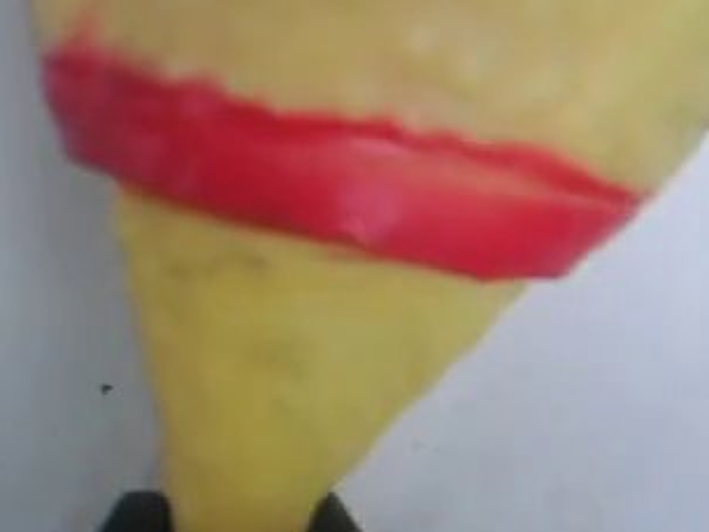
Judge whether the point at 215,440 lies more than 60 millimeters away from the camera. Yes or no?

yes

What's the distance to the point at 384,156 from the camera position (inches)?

I'd say 3.6 inches.

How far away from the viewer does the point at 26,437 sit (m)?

Approximately 0.150 meters.

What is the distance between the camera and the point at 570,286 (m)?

I'd say 0.144 meters.

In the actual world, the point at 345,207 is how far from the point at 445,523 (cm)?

Just about 7.0 centimeters.

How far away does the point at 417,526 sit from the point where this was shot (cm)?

It's 15.0 centimeters away.

